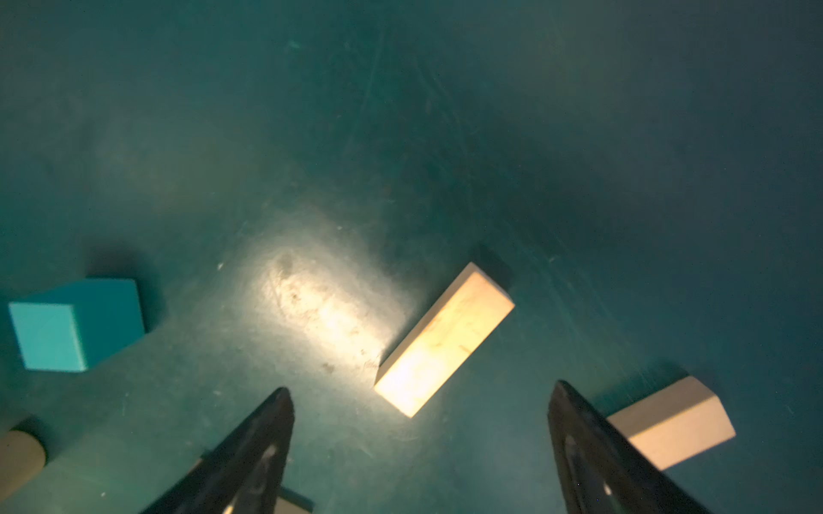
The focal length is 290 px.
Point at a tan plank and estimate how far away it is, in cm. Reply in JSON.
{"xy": [470, 309], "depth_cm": 13.1}
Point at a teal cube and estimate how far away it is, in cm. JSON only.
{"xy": [78, 322], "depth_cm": 12.7}
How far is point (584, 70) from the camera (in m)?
0.125
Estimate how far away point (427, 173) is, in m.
0.136
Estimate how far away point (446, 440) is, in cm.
16.3
